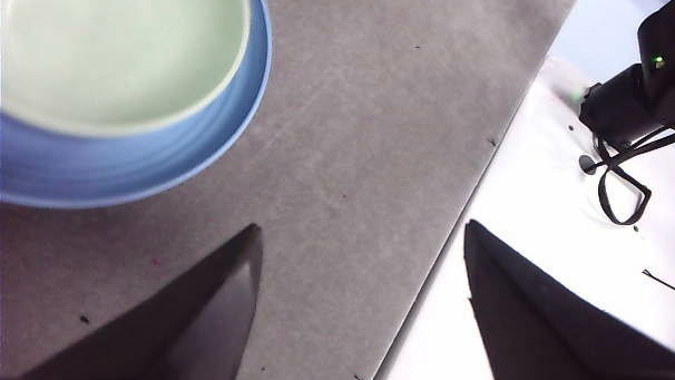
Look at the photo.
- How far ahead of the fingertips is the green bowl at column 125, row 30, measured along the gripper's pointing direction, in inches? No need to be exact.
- 7 inches forward.
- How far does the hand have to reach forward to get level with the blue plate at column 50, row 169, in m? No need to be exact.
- 0.12 metres more.
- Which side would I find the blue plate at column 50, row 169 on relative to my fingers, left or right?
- Should be left.
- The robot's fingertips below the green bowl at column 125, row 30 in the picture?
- Yes.
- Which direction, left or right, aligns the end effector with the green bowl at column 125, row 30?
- I'm going with left.
